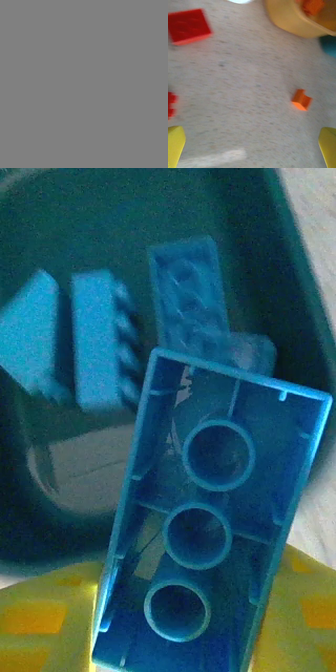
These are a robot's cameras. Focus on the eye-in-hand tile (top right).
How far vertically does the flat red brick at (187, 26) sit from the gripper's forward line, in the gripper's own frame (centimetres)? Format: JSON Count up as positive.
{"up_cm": 6.1}

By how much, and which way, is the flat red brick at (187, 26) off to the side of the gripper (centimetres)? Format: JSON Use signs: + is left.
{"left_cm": 7.4}

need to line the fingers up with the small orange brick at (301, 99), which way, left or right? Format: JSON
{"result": "right"}

